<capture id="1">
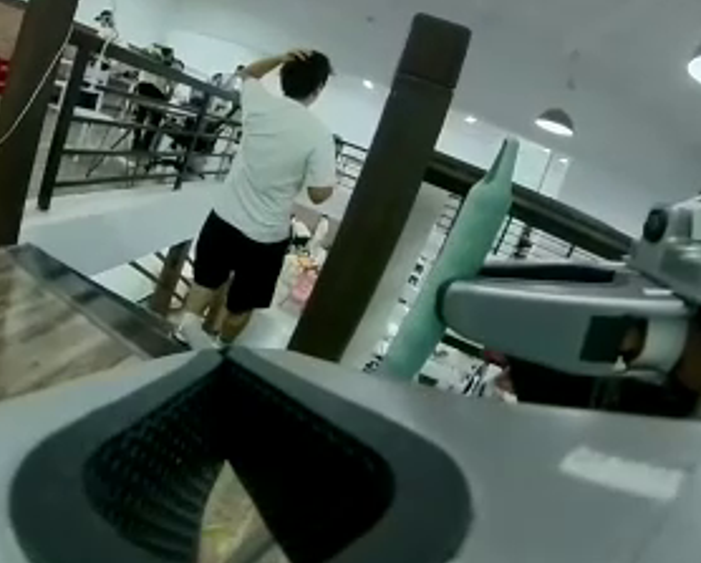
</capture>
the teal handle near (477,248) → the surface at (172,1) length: 25.4 feet.
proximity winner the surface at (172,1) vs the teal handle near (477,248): The teal handle near (477,248).
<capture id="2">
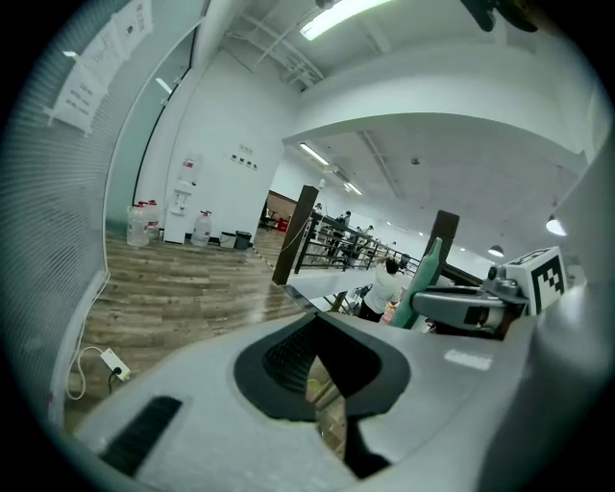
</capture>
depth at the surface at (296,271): 6.8 feet.
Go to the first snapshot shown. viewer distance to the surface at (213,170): 12.1 feet.
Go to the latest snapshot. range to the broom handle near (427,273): 0.5 feet.
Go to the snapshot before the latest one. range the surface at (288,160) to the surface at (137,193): 4.6 feet.
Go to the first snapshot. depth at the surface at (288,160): 5.1 feet.
